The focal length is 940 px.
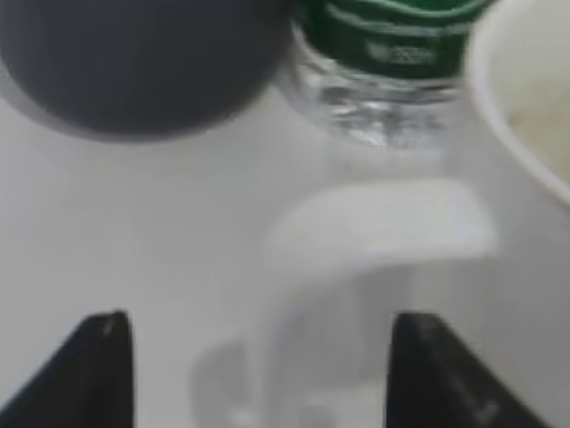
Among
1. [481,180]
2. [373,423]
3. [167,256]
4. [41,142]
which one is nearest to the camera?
[481,180]

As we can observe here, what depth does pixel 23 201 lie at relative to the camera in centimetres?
23.9

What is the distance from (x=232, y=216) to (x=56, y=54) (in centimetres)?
6.2

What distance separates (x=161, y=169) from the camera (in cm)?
24.9

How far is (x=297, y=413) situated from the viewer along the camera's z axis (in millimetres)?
195

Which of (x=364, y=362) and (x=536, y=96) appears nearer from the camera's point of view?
(x=536, y=96)

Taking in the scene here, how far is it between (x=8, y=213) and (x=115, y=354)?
0.14 m

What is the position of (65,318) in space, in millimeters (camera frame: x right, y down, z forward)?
(-49, 23, 211)

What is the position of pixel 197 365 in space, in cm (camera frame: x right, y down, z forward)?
(-1.9, 3.2, 20.2)

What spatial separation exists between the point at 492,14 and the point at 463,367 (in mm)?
76

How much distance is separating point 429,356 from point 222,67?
15.5 centimetres

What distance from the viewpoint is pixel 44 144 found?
25.6 cm

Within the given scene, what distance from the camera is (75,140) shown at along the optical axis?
25.8cm

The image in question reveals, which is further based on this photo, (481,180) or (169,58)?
(169,58)

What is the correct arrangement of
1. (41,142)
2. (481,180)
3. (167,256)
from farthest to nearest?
1. (41,142)
2. (167,256)
3. (481,180)

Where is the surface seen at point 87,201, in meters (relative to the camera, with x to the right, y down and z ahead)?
(-0.051, -0.003, 0.239)

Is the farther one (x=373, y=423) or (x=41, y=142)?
(x=41, y=142)

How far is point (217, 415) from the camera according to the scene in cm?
19.4

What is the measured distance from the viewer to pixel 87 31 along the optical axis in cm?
22.9

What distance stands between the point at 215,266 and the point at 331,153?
0.05m

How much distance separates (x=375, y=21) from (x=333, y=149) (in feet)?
0.14

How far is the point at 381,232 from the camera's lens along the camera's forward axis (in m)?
0.14

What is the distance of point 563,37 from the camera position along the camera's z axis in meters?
0.17
